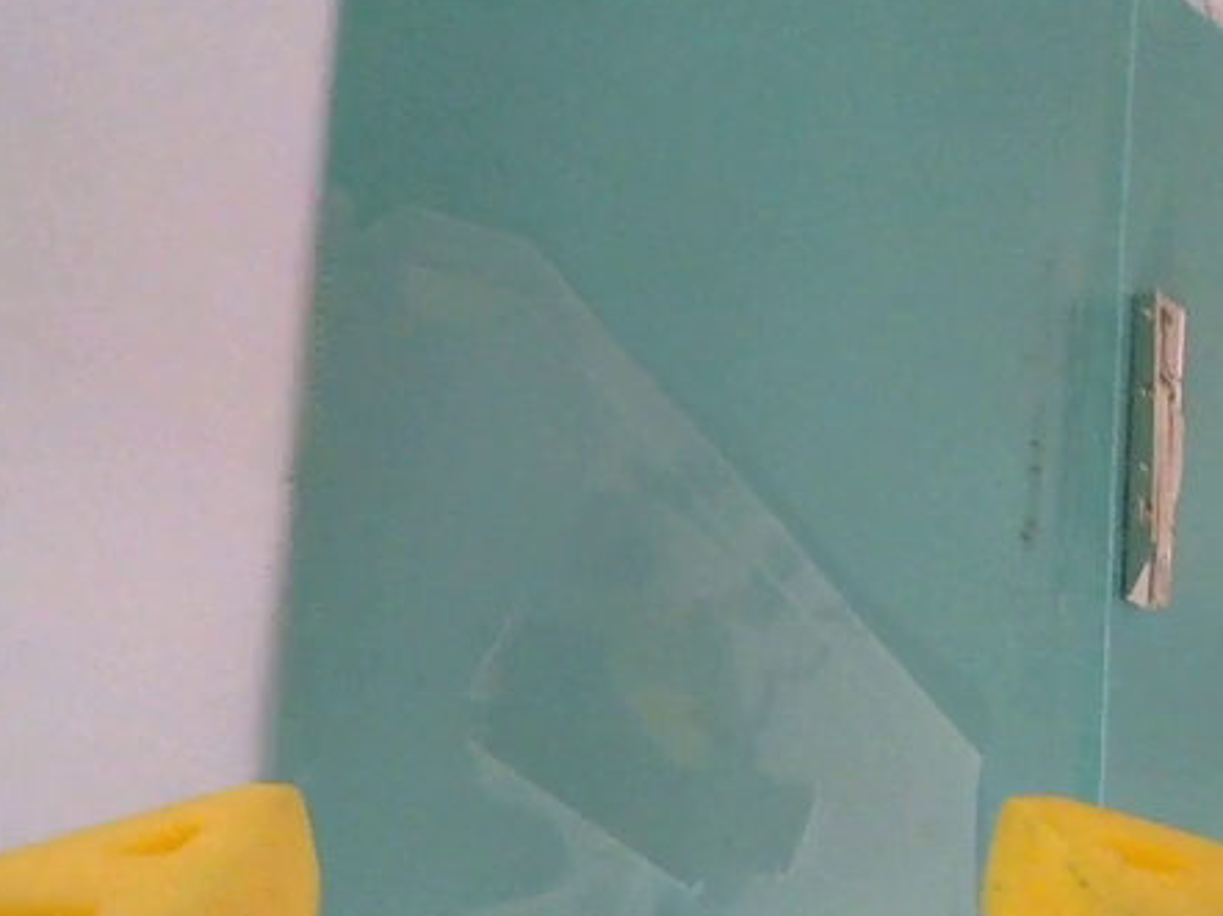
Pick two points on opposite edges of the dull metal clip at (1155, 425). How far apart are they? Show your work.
Actual span ≈ 9.9 cm
Endpoints: (1149, 607), (1161, 295)
Span in pixels = sqrt((1161 - 1149)^2 + (607 - 295)^2) = 312 px
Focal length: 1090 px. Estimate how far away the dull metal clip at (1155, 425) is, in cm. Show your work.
Depth = focal length * actual span / span in pixels = 1090 * 9.9 / 312 = 34.6 cm
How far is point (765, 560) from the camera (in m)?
0.237
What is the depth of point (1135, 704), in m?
0.343
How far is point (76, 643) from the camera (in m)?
0.151
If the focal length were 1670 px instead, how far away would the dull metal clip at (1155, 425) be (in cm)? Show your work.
Depth = focal length * actual span / span in pixels = 1670 * 9.9 / 312 = 53.0 cm
